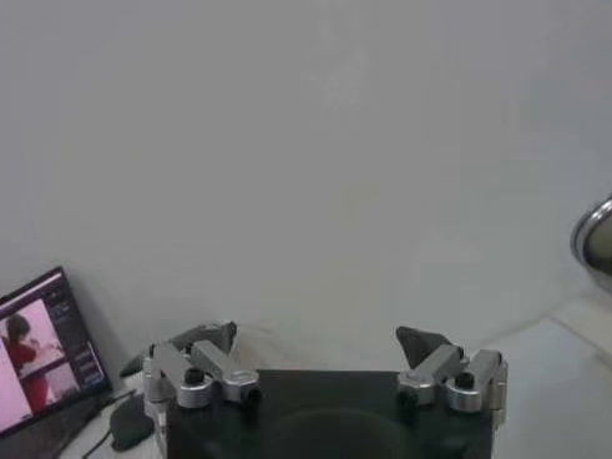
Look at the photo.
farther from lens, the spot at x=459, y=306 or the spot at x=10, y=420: the spot at x=10, y=420
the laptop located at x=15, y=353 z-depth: 76.6 cm
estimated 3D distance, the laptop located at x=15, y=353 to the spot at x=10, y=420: 13.5 cm
